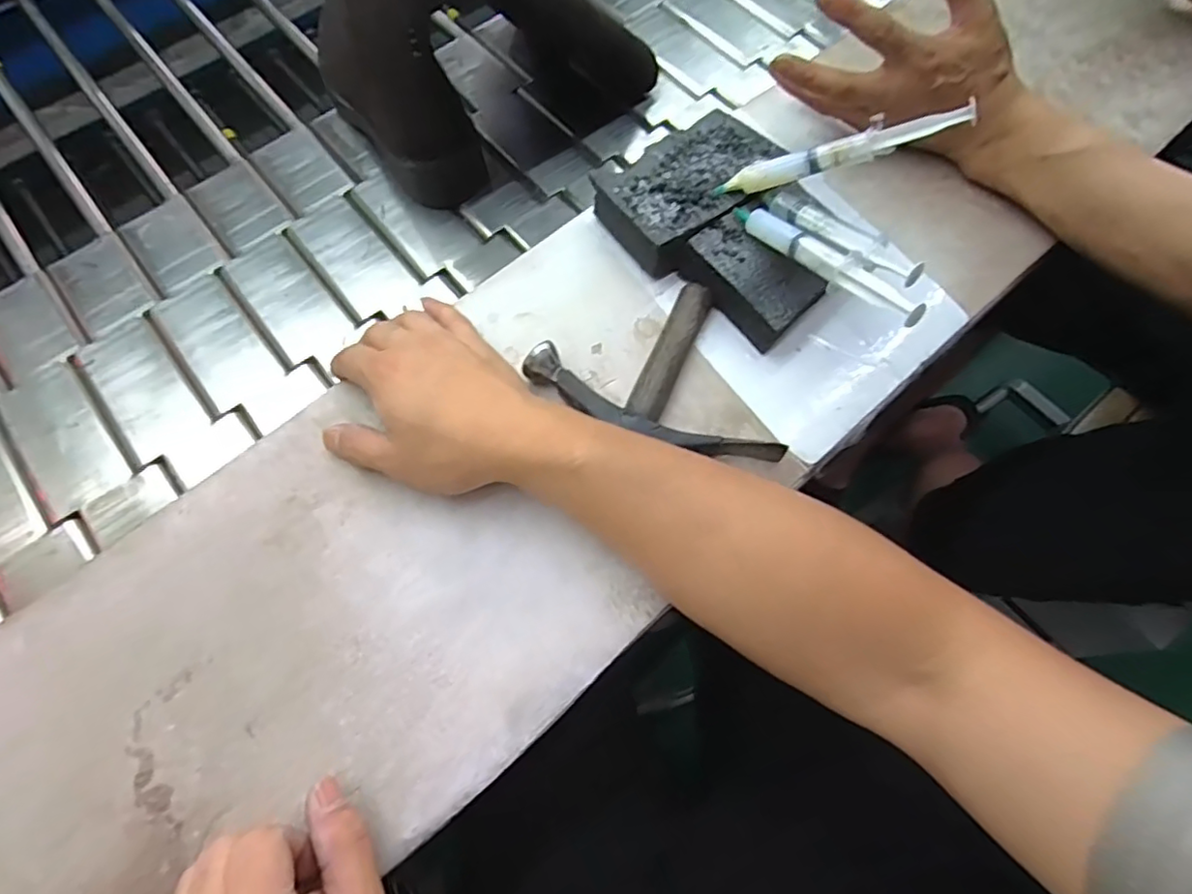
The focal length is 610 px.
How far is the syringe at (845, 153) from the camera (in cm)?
38.8
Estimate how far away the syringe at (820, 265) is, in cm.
37.8
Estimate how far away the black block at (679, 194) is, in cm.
44.9
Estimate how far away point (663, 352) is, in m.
0.399
